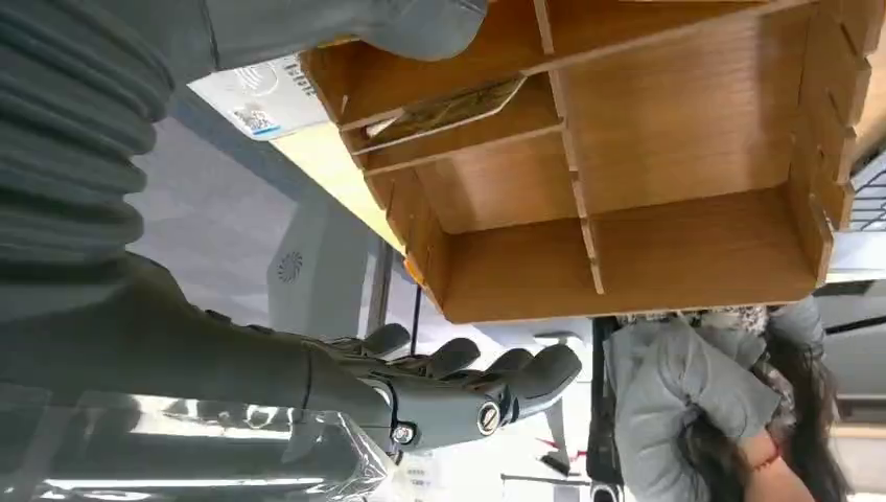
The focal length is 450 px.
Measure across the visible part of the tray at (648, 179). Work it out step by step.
Real size ≈ 20.0 cm
Edges: (359, 168), (853, 141)
Size in the image = √((853 - 359)² + (168 - 141)²) = 495 px
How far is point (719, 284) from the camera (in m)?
0.223
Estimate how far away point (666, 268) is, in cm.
23.7
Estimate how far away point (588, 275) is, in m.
0.252
